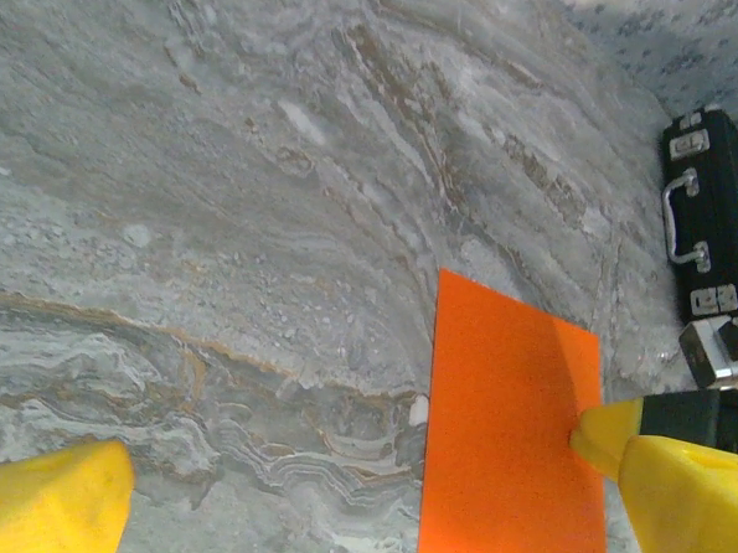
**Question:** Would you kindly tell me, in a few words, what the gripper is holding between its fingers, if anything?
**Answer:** Nothing that can be seen

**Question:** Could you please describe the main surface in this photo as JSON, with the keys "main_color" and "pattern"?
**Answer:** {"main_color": "grey", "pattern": "marble-like swirls and veins"}

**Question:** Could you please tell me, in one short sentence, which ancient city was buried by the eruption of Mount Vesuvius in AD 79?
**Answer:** The Roman city of Pompeii was buried by that eruption.

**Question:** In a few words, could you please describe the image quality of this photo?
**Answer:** Slightly grainy, but mostly clear

**Question:** Is it the black box near column 713, row 221 or point column 153, row 132 that's farther from the camera?
**Answer:** black box near column 713, row 221

**Question:** camera to point column 466, row 446 longer than camera to point column 53, row 418? True or false?
**Answer:** True

